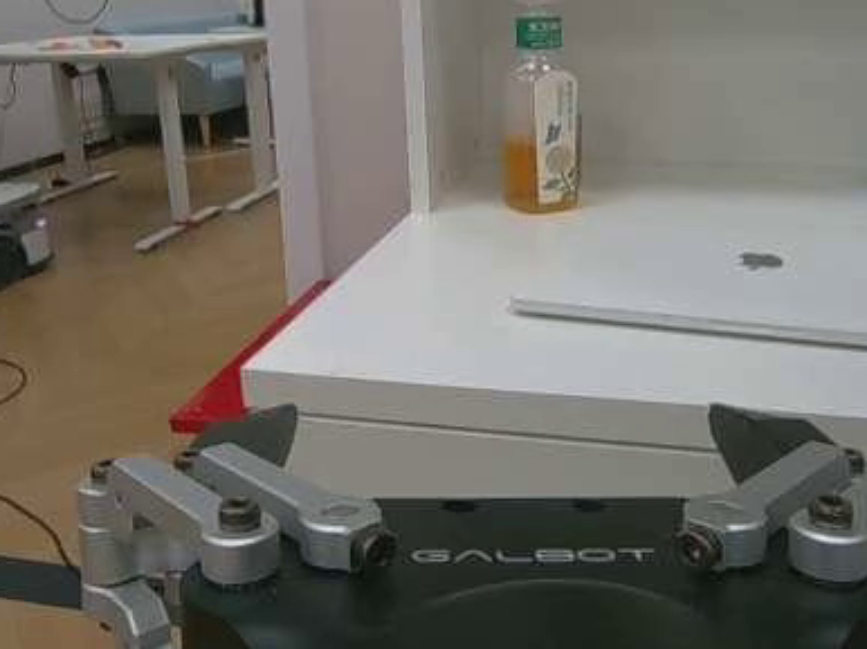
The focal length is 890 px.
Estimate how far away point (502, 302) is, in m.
0.55
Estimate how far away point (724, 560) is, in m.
0.14
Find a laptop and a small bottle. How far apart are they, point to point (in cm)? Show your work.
Laptop: pixel (823, 286), depth ≈ 52.5 cm
Small bottle: pixel (542, 117), depth ≈ 72.1 cm
Gap across the image ≈ 19.3 cm
Depth gap = 72.1 − 52.5 = 19.6 cm
Total distance = √(gap across the image² + depth gap²) = √(19.3² + 19.6²) = 27.5 cm
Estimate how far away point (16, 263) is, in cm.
273.2
